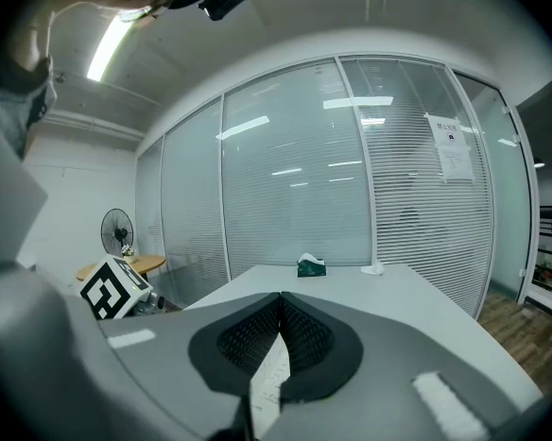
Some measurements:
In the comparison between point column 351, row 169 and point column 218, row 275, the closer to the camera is point column 351, row 169.
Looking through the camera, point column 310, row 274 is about 71.4 cm away.
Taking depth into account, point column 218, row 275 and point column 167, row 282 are 110.1 cm apart.
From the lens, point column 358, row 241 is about 76.9 cm away.
